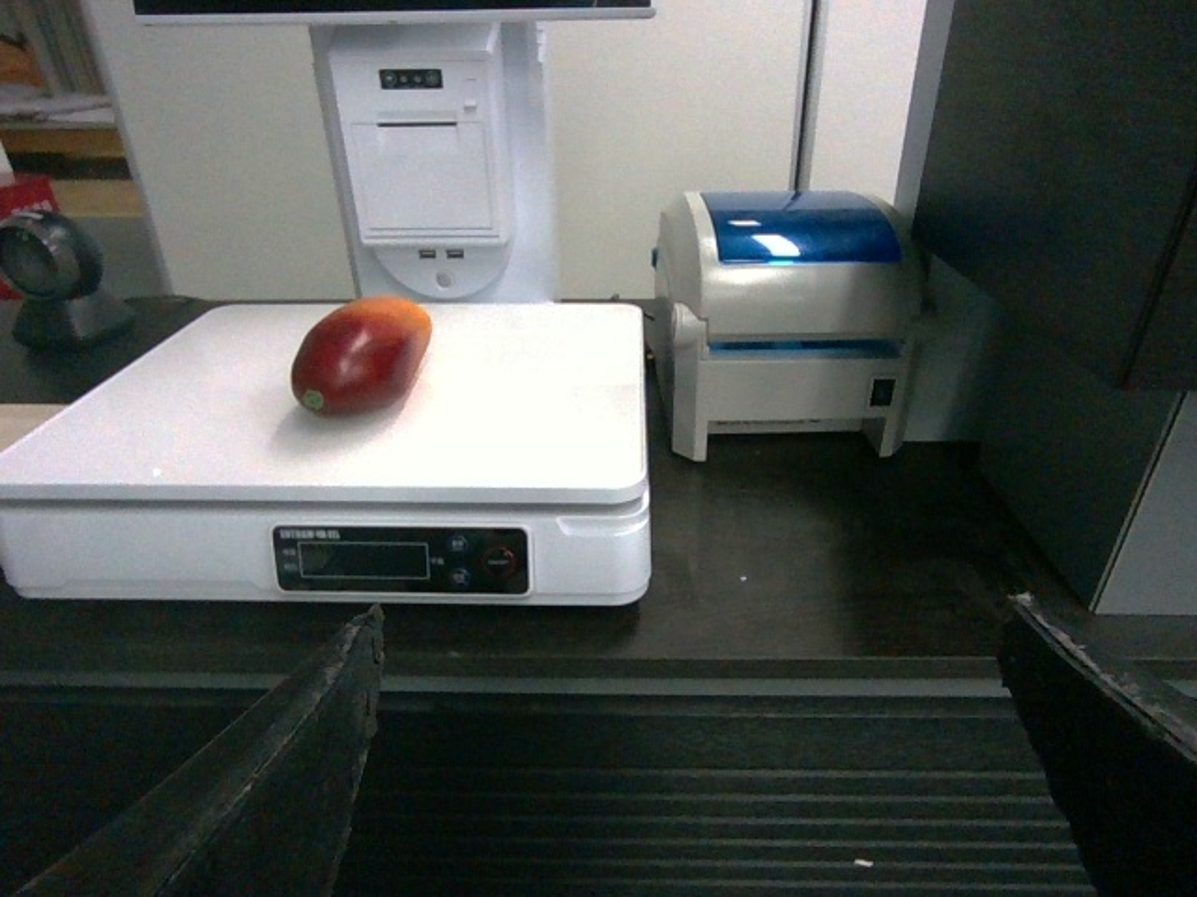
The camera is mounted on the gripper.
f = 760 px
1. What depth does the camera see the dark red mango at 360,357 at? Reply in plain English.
It's 0.41m away.
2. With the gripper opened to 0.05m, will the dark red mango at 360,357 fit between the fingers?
Nope
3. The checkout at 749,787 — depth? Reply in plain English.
Its depth is about 0.43m.
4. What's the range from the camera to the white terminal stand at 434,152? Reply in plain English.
I'd say 0.60m.
